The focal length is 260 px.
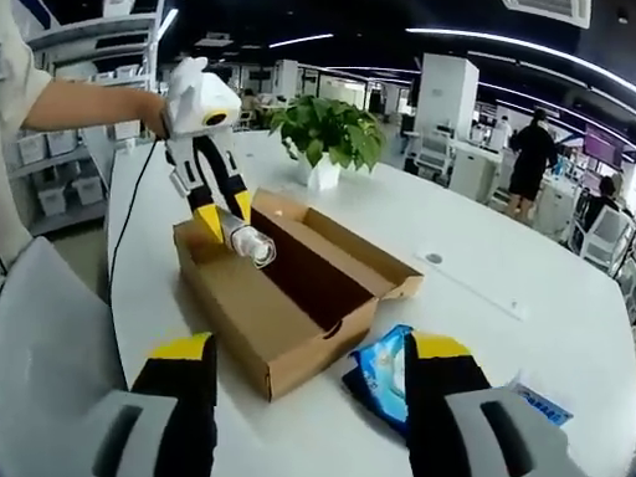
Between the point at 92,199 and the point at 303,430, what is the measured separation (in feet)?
8.57

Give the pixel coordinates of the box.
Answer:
(285,302)

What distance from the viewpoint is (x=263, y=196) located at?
48.3cm

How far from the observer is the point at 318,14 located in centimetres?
326.5

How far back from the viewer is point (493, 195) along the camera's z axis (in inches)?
102.05

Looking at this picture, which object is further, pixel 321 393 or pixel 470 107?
pixel 470 107

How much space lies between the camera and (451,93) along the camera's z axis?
422.5cm

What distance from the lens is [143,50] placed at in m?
1.94

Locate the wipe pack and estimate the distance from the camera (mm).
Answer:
[381,367], 263 mm

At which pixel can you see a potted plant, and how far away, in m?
(332,134), 0.698 m

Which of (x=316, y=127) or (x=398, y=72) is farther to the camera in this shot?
(x=398, y=72)

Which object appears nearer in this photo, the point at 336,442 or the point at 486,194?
the point at 336,442

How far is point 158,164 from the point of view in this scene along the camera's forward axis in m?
0.96

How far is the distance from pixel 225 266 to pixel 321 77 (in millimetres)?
6572

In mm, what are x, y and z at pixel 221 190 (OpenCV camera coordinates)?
(-116, -57, 297)

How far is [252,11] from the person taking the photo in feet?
10.46

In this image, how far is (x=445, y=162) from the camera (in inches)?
112.91

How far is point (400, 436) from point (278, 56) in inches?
285.43

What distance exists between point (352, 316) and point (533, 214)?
2891mm

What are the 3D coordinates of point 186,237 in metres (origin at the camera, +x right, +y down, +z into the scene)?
(-0.218, 0.001, 0.398)
